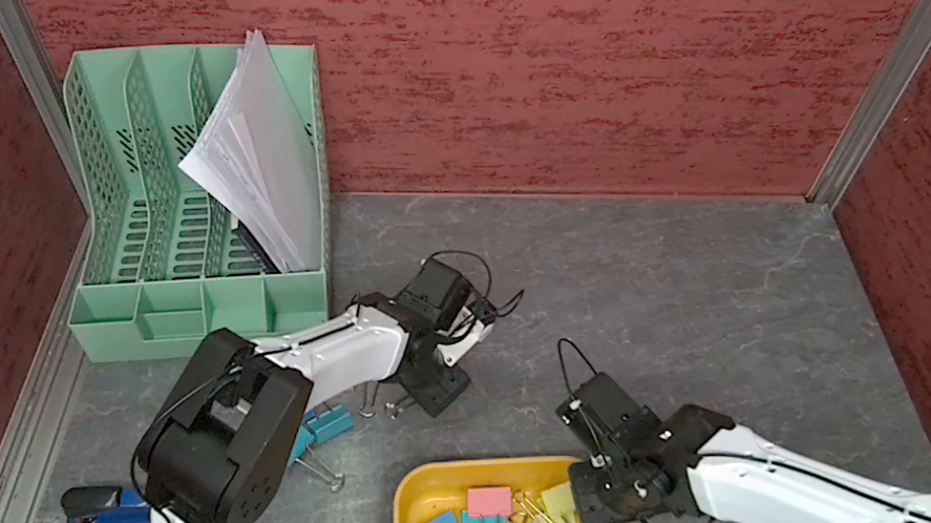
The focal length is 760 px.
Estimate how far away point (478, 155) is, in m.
1.21
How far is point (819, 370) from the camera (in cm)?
103.7
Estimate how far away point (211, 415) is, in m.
0.59
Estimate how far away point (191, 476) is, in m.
0.55
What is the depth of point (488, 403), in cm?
99.7
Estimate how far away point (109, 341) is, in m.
1.00
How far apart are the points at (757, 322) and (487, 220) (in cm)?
42.5
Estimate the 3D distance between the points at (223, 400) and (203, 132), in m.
0.42
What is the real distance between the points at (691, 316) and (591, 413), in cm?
45.4
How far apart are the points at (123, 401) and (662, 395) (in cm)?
71.3
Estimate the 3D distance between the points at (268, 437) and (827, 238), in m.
1.00
